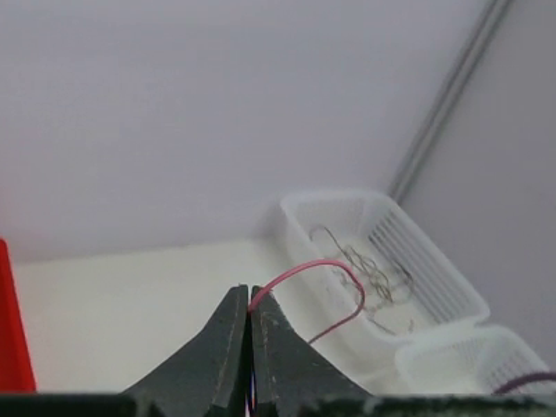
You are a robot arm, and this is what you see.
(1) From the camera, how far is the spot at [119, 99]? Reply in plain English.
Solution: The camera is 73.3 cm from the spot at [119, 99].
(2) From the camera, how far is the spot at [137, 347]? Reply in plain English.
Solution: The camera is 77.8 cm from the spot at [137, 347].
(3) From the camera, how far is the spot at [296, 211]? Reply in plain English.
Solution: The camera is 103.1 cm from the spot at [296, 211].
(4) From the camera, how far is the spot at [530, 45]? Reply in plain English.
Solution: The camera is 90.9 cm from the spot at [530, 45].
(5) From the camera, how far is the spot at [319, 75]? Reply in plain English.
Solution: The camera is 87.2 cm from the spot at [319, 75].
